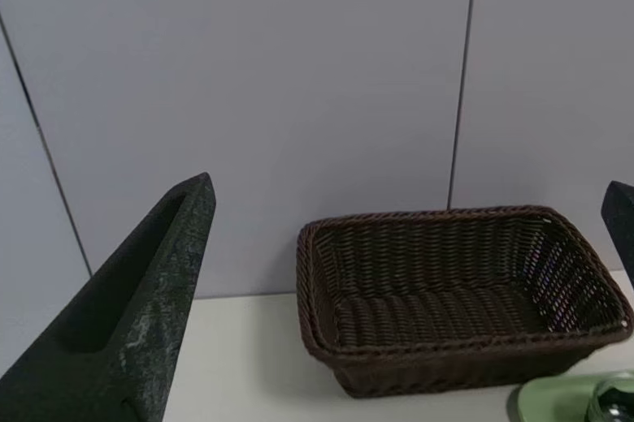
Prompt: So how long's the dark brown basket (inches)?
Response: Approx. 11.6 inches

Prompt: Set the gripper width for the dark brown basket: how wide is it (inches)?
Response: Approx. 7.3 inches

